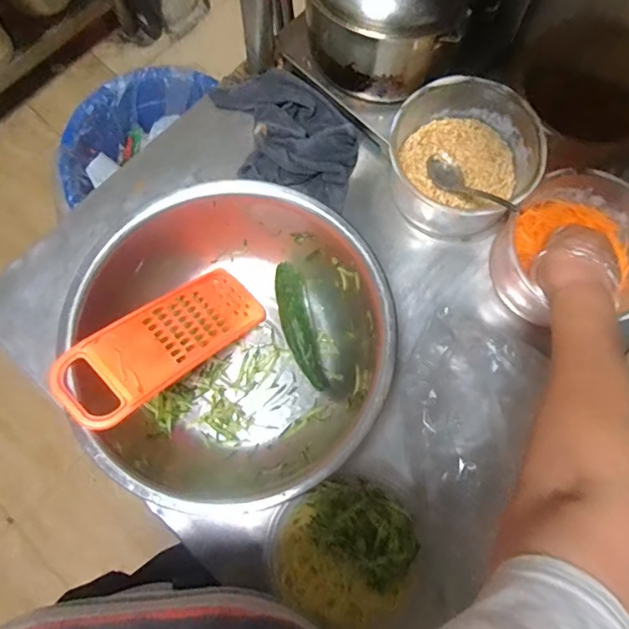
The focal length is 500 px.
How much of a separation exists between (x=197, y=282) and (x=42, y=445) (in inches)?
46.75

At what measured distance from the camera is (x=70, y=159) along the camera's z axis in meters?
1.093

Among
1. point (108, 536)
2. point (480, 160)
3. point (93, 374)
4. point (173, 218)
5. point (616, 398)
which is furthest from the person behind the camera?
point (108, 536)

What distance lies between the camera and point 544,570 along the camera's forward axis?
10.79 inches

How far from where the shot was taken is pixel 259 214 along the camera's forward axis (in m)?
0.604

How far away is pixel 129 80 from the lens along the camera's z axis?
3.731 feet

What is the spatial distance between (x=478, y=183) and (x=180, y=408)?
1.547 feet

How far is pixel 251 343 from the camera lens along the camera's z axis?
2.047 feet

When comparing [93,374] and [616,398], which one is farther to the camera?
[93,374]

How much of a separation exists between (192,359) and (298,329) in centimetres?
12.7

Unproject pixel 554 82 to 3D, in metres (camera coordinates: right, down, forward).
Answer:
(0.334, -0.323, 0.696)

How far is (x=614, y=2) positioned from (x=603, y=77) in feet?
0.283

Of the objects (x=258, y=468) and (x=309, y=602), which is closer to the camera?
(x=309, y=602)

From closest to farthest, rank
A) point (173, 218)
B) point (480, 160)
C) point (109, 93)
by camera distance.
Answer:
point (173, 218)
point (480, 160)
point (109, 93)

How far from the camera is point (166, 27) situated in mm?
1734

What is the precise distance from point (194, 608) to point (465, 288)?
1.557 feet

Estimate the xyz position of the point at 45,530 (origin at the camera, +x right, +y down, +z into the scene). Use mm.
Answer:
(-764, 612, 1420)

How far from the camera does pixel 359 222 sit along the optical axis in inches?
26.82

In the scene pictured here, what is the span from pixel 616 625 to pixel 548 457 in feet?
0.402

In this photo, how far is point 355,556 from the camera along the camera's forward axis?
1.647 ft

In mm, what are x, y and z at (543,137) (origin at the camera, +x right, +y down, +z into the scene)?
(266, -206, 580)

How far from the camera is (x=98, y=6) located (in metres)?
1.572

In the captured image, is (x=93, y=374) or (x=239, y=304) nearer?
(x=93, y=374)
